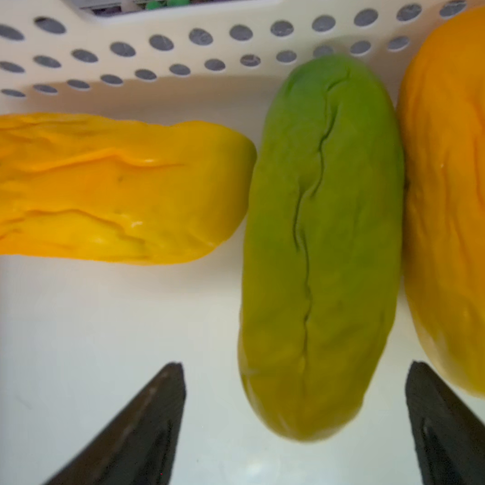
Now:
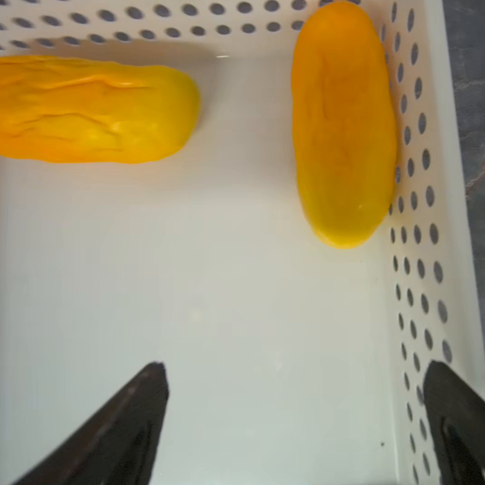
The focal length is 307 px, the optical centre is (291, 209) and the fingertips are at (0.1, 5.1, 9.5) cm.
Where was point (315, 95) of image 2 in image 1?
[464, 171]
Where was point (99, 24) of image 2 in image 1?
[113, 61]
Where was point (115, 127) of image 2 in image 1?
[134, 228]
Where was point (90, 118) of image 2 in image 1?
[97, 217]
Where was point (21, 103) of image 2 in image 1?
[0, 195]
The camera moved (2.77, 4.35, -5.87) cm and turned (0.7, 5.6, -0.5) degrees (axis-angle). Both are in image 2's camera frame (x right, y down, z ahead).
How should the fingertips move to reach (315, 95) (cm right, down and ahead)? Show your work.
Match in image 1: (464, 171)
Lens distortion: small
Without the rotation = (464, 171) rotated by (-0.7, -5.6, 0.5) degrees = (427, 178)
Shift in x = 427 - 315 = 112 px
Pixels from centre = 427 - 291 = 136 px
Depth = (focal length × move right - pixels from centre × move ahead) / shift = (307 × 2.77 - 136 × (-5.87)) / 112 = (850.39 - (-798.32)) / 112 = 1648.71 / 112 = 14.7 cm
Right of the camera ≈ 1.1 cm
Down from the camera ≈ -5.1 cm
Offset = (right, down, depth) - fingertips = (1.1, -5.1, 14.7) - (0.1, 5.1, 9.5) = (1.0, -10.2, 5.2) cm
If I closed now, would that point be between the fingertips? no
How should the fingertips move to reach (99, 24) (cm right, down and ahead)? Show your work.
Match in image 1: (113, 61)
Lens distortion: small, but non-square pixels can throw off triangulation
Depth ≈ 16.1 cm
Right of the camera ≈ -10.1 cm
Down from the camera ≈ -9.0 cm
Offset = (right, down, depth) - fingertips = (-10.1, -9.0, 16.1) - (0.1, 5.1, 9.5) = (-10.2, -14.1, 6.6) cm
If I closed now, would that point be between the fingertips? no
